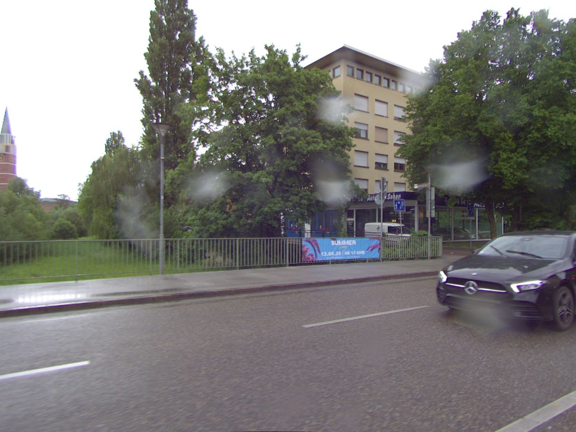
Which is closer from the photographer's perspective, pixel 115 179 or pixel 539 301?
pixel 539 301

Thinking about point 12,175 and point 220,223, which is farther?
point 12,175

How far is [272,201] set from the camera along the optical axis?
18.7 metres

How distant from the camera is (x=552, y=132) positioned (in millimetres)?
19448

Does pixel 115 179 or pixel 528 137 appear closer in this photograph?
pixel 528 137

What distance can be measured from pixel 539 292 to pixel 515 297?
12.5 inches

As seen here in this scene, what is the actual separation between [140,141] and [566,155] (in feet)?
171

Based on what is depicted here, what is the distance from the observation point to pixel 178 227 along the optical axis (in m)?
40.0

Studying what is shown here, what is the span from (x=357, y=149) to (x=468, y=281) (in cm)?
3173

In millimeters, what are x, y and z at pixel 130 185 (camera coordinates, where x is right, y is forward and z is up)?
(-19534, 43254, 3678)

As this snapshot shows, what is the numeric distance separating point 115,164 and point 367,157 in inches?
1159

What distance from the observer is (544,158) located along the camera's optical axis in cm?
2104

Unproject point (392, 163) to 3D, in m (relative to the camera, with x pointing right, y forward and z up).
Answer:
(12.11, 41.88, 5.83)

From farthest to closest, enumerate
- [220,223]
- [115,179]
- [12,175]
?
[12,175] > [115,179] > [220,223]

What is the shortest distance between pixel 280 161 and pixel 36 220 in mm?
50594

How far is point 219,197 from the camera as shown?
2030 centimetres

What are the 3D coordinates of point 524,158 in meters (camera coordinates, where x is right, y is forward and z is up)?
(13.48, 20.87, 3.16)

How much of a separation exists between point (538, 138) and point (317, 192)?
1256cm

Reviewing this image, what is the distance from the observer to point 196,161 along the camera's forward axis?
2881 centimetres

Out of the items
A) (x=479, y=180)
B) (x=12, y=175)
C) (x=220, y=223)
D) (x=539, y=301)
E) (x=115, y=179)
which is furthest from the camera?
(x=12, y=175)

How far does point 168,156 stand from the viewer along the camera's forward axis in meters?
44.3

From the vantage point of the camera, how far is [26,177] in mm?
67493

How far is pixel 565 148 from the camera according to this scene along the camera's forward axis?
20615 millimetres
